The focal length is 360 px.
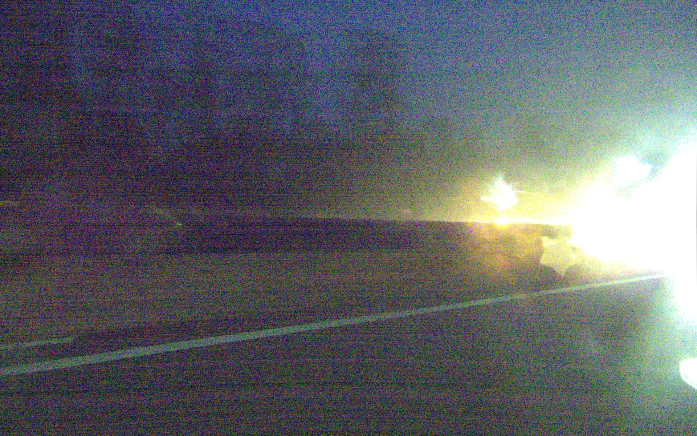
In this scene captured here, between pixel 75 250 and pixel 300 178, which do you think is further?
pixel 300 178

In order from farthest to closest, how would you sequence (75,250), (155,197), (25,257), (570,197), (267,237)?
(570,197) → (155,197) → (267,237) → (75,250) → (25,257)

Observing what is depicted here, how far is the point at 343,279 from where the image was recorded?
6812mm

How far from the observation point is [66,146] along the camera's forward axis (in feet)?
123

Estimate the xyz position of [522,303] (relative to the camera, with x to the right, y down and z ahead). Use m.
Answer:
(3.20, 1.48, 6.67)

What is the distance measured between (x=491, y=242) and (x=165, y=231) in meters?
7.81

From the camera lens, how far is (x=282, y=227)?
788cm

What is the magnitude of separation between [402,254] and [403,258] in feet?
0.44

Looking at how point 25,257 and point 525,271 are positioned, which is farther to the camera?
point 525,271

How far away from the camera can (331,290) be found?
21.4 ft

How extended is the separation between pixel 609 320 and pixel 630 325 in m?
0.27

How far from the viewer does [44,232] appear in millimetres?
5543

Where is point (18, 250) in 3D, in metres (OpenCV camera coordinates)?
(-4.47, 0.39, 4.81)

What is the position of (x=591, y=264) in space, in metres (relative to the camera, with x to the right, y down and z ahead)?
(7.70, 1.36, 11.47)

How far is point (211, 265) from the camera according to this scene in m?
5.60

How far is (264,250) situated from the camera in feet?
19.9

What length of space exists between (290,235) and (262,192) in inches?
1553

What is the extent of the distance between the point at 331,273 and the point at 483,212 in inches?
1265

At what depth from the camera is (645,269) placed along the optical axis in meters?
11.6

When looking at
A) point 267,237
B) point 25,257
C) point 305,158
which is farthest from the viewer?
point 305,158

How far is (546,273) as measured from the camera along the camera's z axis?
33.1 feet

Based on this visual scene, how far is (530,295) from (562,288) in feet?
4.41
